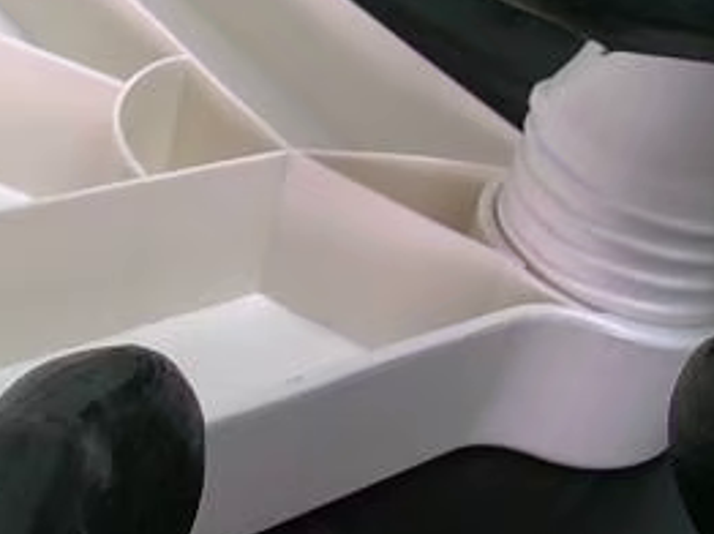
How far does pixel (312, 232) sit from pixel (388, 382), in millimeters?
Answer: approx 40 millimeters
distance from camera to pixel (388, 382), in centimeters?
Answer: Maybe 16.0 centimeters.
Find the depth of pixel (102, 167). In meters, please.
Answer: About 0.201 meters.
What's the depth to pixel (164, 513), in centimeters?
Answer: I'd estimate 9.0 centimeters.
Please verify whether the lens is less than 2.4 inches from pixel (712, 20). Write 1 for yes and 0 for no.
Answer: 0
